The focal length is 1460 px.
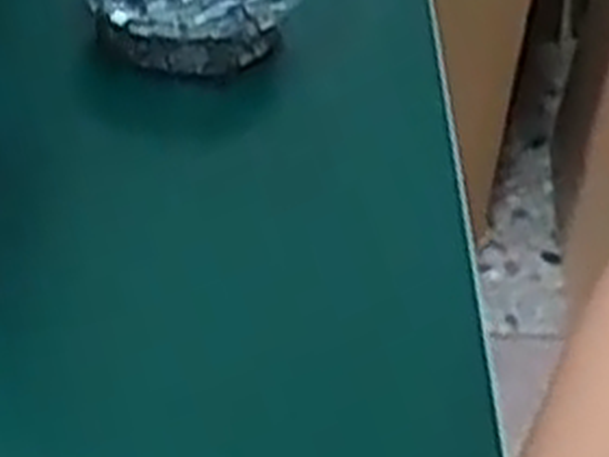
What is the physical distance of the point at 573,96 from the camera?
5.620 feet

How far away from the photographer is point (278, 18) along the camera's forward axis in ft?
1.732

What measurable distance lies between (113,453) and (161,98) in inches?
7.28

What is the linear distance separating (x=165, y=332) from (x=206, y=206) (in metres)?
0.078

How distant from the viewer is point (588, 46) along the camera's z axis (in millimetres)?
1683

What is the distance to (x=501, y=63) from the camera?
4.947 feet

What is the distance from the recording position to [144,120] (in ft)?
1.749

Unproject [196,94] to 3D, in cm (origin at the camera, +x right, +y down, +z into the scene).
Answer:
(-4.0, -5.0, 53.5)

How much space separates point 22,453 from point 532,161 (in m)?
1.224

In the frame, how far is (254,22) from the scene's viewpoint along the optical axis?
52.2 centimetres

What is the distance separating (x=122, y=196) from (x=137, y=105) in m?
0.043

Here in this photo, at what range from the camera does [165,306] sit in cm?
61.9

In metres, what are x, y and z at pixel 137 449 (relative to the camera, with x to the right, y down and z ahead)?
(-0.074, 0.098, 0.650)

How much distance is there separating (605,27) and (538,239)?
25.4cm

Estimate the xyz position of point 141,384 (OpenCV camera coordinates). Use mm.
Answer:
(-71, 68, 634)

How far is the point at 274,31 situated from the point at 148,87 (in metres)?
0.050

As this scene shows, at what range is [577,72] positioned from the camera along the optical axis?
66.98 inches

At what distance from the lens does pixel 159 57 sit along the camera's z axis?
52.2 cm

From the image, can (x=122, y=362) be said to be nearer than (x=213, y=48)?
No

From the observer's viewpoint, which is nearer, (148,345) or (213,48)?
(213,48)

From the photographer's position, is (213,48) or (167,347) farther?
(167,347)
